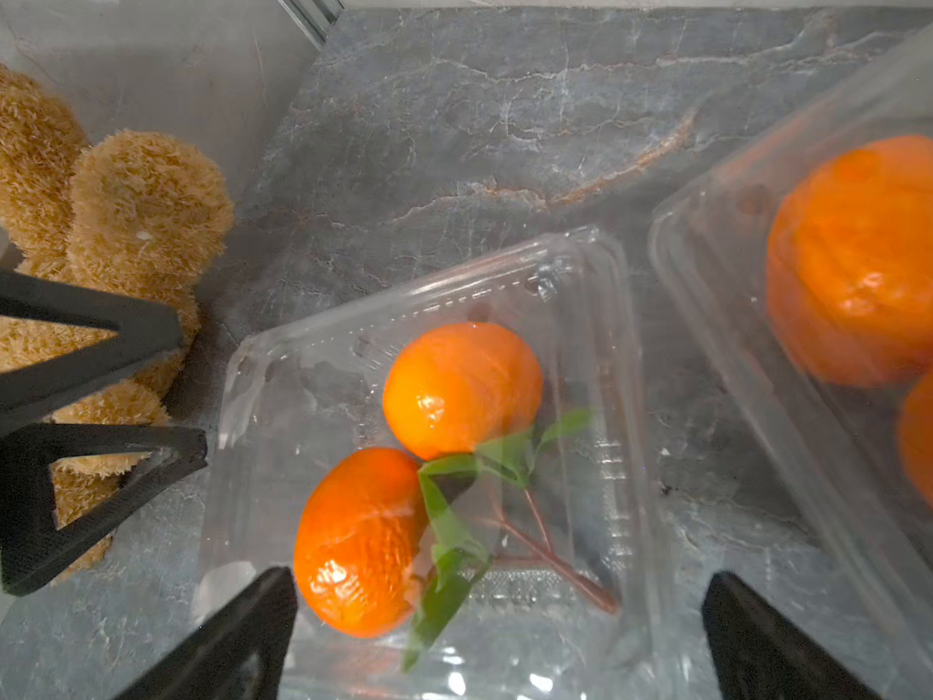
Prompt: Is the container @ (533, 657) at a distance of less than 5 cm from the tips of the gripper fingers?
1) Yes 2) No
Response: 2

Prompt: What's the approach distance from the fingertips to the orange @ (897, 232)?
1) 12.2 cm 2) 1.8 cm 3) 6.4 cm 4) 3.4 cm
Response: 4

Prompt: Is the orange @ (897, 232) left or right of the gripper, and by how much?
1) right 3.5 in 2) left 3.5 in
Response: 1

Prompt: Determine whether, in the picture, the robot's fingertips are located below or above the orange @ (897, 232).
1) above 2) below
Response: 2

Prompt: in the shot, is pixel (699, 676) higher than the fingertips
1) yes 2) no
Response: 2

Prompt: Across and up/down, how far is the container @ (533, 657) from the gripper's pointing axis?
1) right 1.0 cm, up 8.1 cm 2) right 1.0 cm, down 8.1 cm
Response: 2

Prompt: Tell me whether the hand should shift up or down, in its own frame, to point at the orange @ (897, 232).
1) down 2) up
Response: 2

